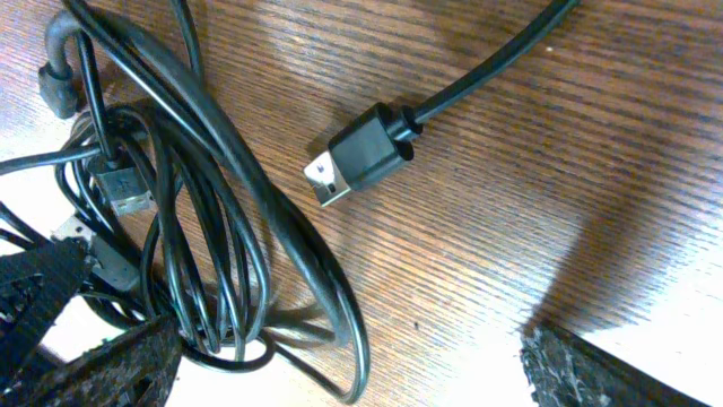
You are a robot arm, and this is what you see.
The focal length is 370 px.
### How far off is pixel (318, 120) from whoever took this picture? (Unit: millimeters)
97 mm

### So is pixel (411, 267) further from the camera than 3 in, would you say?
yes

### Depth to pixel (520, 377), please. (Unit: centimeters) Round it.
10 cm

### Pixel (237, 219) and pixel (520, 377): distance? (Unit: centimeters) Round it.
9 cm

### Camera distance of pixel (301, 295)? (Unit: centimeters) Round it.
13 cm

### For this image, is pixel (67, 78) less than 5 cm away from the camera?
no

